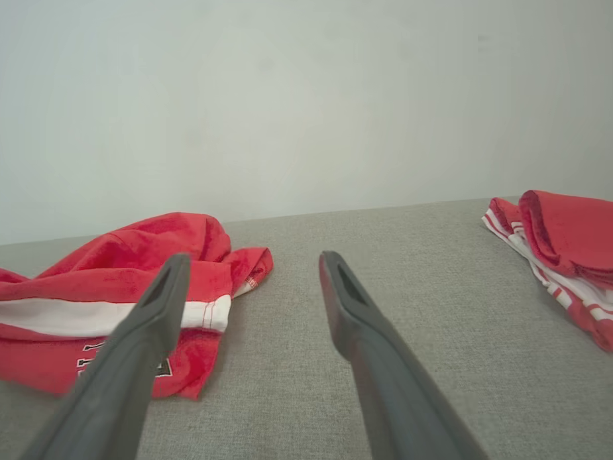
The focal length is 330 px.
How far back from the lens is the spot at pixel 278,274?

32.8 cm from the camera.

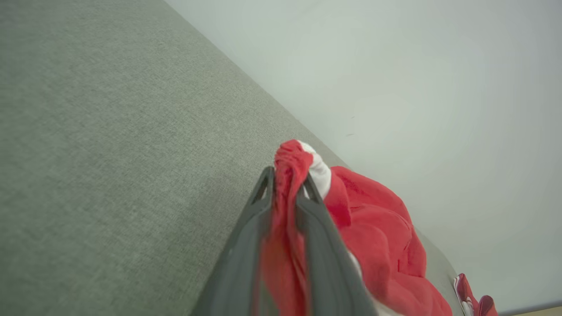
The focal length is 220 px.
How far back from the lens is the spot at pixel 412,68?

43.0 cm from the camera.

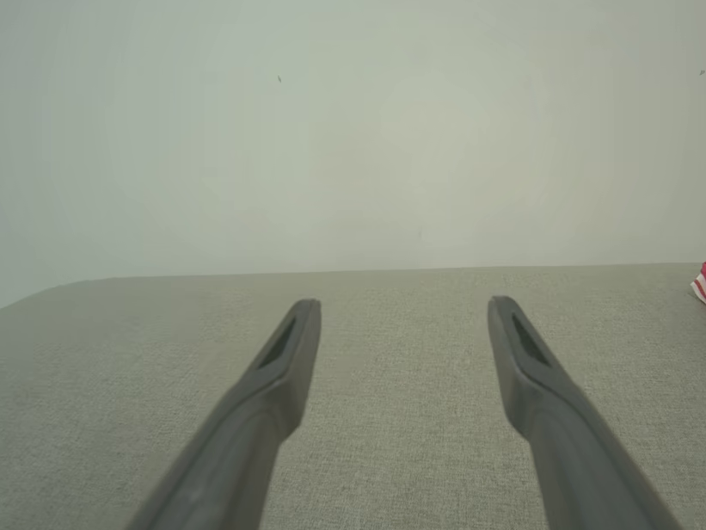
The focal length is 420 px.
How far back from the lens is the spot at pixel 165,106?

73.9 cm from the camera.

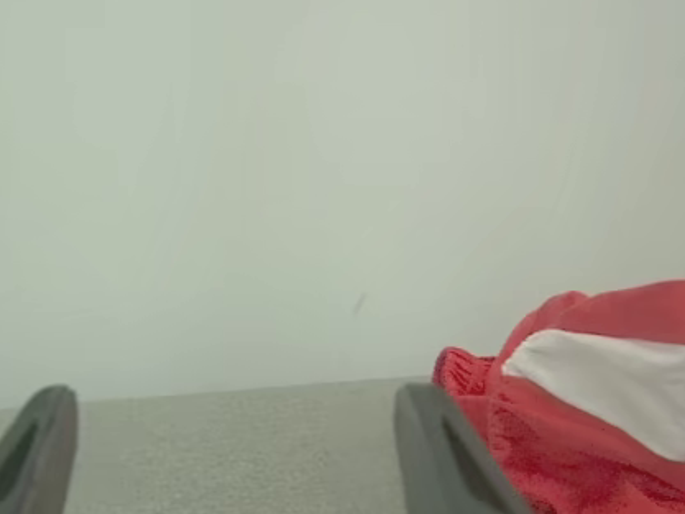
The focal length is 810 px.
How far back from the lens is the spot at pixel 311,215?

64.8 cm from the camera.

